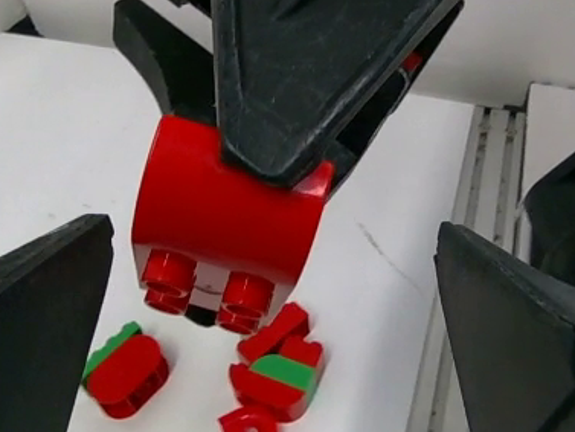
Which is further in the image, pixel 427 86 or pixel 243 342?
pixel 427 86

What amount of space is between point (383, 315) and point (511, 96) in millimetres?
369

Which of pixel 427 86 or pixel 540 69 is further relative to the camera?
pixel 427 86

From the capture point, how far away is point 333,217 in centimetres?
60.1

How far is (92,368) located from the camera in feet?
1.58

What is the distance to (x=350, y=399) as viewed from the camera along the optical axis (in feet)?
1.58

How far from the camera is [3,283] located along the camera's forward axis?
0.330 ft

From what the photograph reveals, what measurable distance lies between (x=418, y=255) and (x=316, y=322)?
118mm

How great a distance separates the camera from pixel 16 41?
2.815ft

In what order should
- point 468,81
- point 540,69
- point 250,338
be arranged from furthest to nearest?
point 468,81, point 540,69, point 250,338

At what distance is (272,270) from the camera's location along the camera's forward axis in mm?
111

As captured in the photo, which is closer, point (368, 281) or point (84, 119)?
point (368, 281)

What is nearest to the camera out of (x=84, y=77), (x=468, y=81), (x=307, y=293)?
(x=307, y=293)

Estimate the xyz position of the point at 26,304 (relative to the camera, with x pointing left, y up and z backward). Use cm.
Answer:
(4.6, -1.6, -10.8)

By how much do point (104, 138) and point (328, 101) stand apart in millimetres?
644

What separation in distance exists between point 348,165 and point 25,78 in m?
0.72

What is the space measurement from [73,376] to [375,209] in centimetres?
49.1

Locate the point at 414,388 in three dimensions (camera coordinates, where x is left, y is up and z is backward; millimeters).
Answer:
(-100, -136, -484)

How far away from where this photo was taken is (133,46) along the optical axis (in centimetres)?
20.5

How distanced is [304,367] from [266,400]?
0.126ft

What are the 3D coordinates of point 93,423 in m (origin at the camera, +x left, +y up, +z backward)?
(0.153, -0.163, -0.486)

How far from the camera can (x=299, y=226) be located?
106 mm

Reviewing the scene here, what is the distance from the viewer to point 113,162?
677 mm
